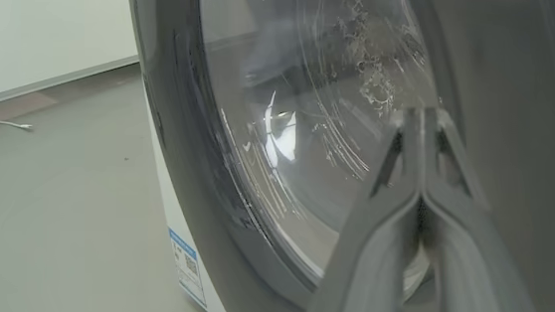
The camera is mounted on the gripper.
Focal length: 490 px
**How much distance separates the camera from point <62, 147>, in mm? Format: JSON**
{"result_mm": 1040}

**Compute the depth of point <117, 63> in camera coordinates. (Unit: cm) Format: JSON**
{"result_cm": 118.1}

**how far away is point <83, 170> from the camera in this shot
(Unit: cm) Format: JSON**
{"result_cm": 98.3}

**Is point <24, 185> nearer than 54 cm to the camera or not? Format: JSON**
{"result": false}

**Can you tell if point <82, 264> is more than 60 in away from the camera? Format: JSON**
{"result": false}

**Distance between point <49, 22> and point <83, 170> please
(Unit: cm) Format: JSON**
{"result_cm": 30.1}

